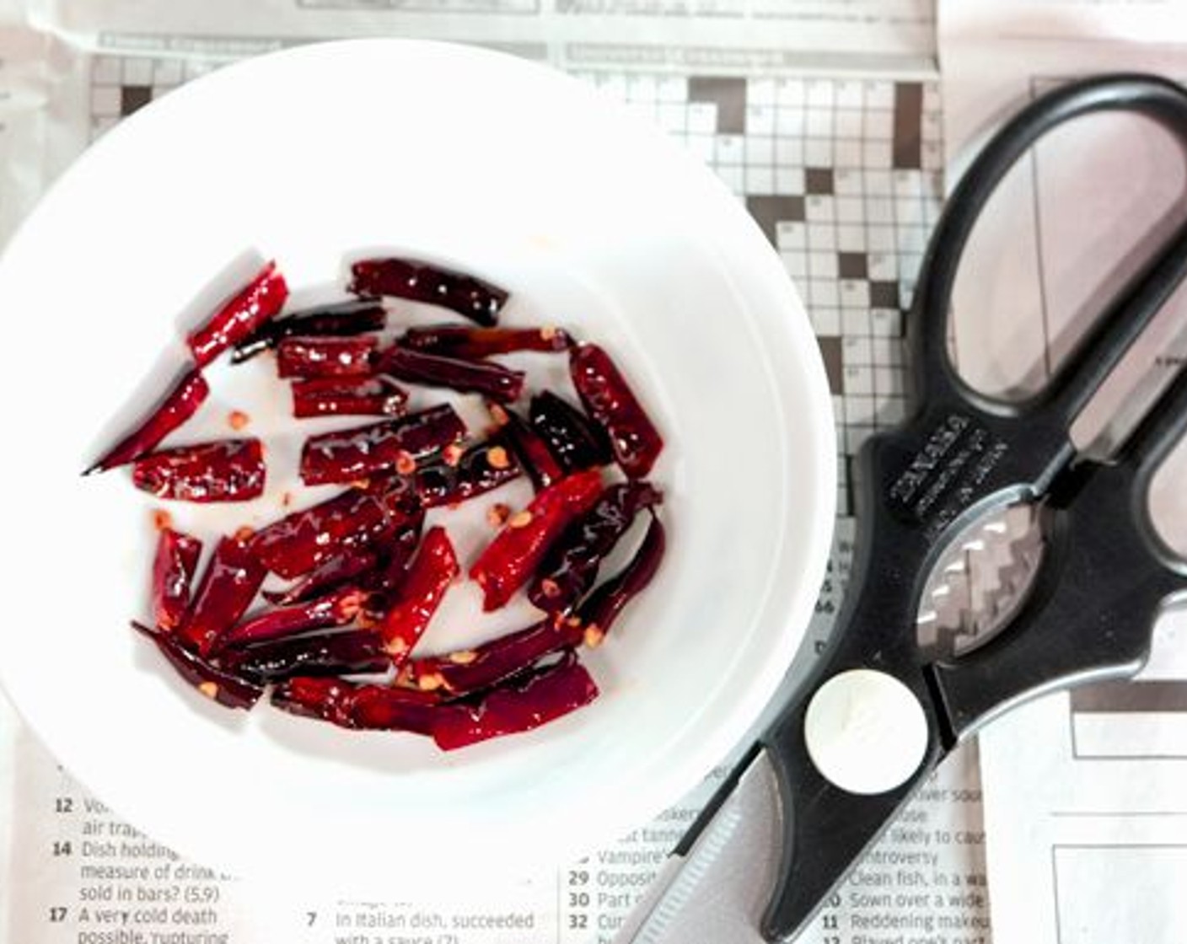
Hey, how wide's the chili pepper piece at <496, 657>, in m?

0.006 metres

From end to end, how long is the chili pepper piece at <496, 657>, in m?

Looks like 0.028 metres.

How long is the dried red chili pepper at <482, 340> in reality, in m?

Around 0.027 metres long.

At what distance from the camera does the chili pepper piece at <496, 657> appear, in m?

Maybe 0.385 metres.

